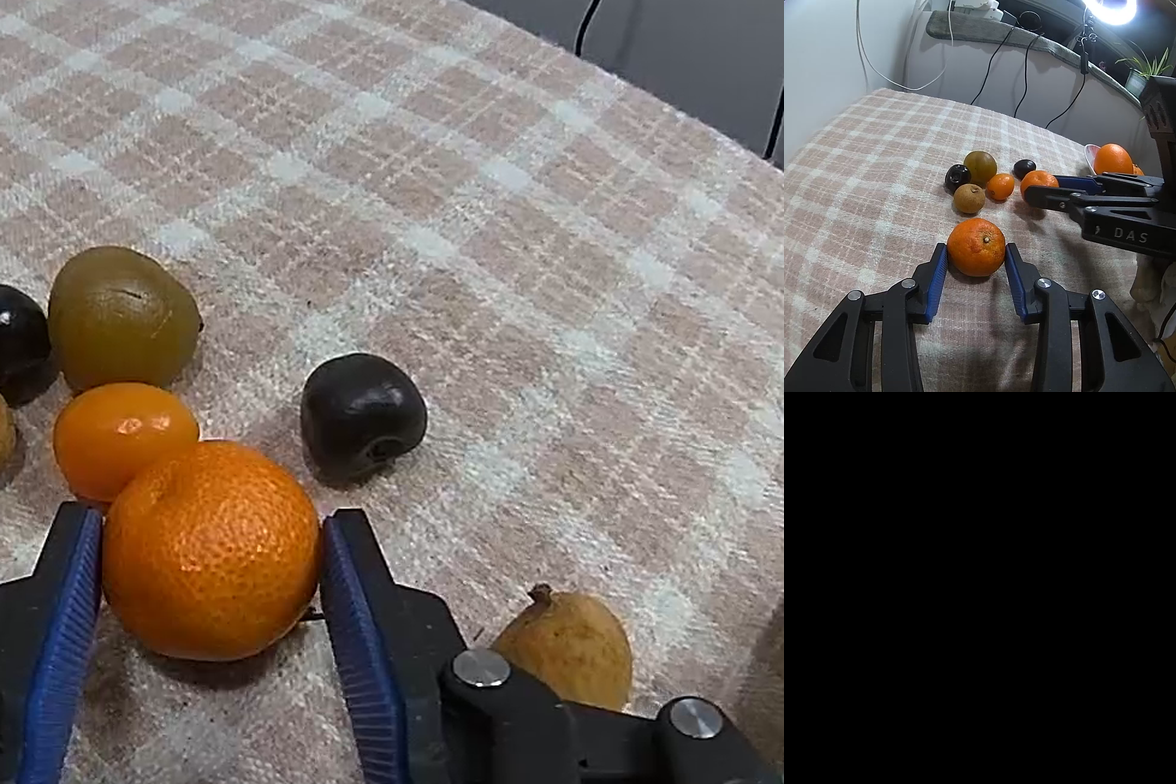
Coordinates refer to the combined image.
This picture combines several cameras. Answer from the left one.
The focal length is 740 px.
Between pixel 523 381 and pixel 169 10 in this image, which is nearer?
pixel 523 381

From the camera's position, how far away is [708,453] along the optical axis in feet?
0.531

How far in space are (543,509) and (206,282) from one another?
9.6cm

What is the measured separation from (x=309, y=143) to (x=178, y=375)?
87 millimetres

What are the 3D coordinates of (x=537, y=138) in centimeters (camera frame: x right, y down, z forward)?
(4.7, -7.4, 21.2)

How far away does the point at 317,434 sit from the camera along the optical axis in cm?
14.4

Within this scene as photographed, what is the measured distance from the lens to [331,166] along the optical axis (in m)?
0.199

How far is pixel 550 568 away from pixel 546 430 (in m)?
0.031

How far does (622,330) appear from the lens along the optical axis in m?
0.178

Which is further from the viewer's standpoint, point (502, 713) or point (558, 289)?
point (558, 289)

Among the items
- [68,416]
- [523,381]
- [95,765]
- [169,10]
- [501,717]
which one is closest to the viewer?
[501,717]

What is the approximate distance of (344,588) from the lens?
10.3 centimetres

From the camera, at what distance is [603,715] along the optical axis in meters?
0.083

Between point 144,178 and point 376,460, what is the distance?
0.356ft

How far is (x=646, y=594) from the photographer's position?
14.4 centimetres

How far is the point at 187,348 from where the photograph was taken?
0.153 meters

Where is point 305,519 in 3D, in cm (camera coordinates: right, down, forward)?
(-1.3, 2.0, 11.7)

